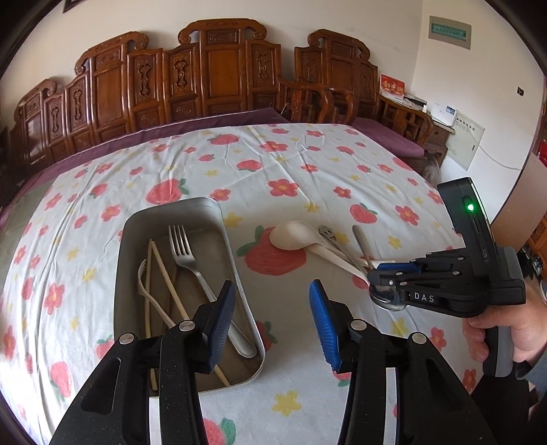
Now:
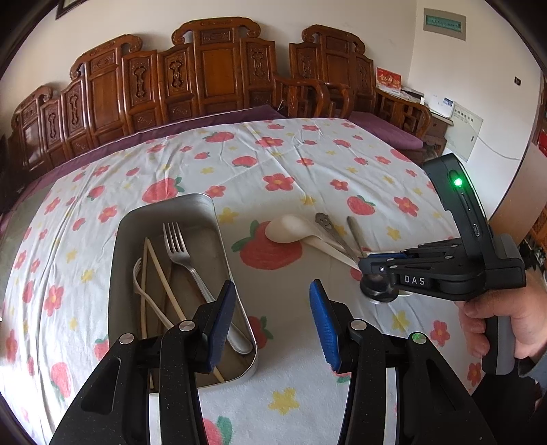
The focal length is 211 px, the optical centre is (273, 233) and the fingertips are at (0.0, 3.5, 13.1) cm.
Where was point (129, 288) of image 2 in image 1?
[133, 290]
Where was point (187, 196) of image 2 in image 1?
[194, 199]
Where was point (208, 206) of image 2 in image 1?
[214, 210]
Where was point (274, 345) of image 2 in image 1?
[278, 350]
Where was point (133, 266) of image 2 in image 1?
[138, 267]
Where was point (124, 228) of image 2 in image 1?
[129, 229]
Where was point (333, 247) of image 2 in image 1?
[337, 255]
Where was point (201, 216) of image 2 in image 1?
[206, 219]
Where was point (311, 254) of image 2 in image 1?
[314, 261]
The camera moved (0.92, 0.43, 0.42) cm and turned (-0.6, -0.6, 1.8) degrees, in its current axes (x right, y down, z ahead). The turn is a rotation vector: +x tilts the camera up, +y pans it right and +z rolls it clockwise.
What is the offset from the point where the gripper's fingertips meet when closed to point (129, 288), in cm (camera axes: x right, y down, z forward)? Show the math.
Match in image 1: (133, 290)
Lens distortion: too large to triangulate
Estimated depth ≈ 18.4 cm
Right of the camera ≈ -15.6 cm
Down from the camera ≈ 6.0 cm
Offset = (right, down, depth) - fingertips = (-15.6, 6.0, 18.4) - (0.0, 3.5, 13.1) = (-15.6, 2.5, 5.3) cm
Between the fingers? no
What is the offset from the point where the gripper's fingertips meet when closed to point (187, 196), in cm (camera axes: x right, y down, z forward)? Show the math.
Match in image 1: (194, 199)
Lens distortion: small
Corrected for the turn = (194, 199) rotated by (0.6, 0.6, -1.8) degrees = (195, 199)
Parallax in x = 195 - 187 = 8 px, too small to triangulate
Estimated depth ≈ 24.0 cm
Right of the camera ≈ -10.4 cm
Down from the camera ≈ -4.5 cm
Offset = (right, down, depth) - fingertips = (-10.4, -4.5, 24.0) - (0.0, 3.5, 13.1) = (-10.4, -8.0, 10.9) cm
Between the fingers? no
